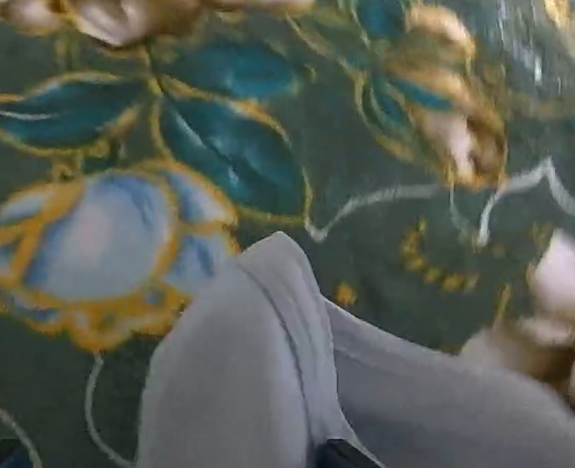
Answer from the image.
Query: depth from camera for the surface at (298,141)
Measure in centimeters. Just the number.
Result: 23.5
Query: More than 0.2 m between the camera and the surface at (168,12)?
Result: Yes.
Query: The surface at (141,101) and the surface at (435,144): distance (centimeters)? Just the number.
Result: 11.6
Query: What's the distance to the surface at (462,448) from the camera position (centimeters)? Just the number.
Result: 16.4
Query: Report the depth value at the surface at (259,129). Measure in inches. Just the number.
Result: 9.2
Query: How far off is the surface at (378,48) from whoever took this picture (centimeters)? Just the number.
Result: 27.0
